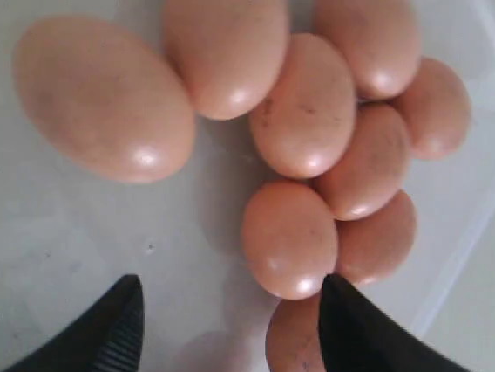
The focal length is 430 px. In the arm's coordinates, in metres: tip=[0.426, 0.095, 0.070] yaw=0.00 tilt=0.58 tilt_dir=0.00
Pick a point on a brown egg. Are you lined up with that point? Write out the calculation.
Brown egg: pixel (302, 125)
Going straight down, the gripper lands at: (135, 211)
Error right in the picture ≈ 0.052 m
Error up in the picture ≈ 0.039 m
Picture right, in the arm's axes = (cos(yaw), sin(yaw)) = (cos(0.00), sin(0.00)) = (1.000, 0.000)
Picture up, in the arm's axes = (-sin(yaw), cos(yaw)) = (0.000, 1.000)
Move = error right × picture right + error up × picture up = 0.052 × (1.000, 0.000) + 0.039 × (0.000, 1.000) = (0.052, 0.039) m
New position = tip + move = (0.426, 0.095) + (0.052, 0.039) = (0.478, 0.134) m
Distance to move = √(0.052² + 0.039²) = 0.065 m
Lined up (within 0.02 m)? 0.065 ≥ 0.02, so no
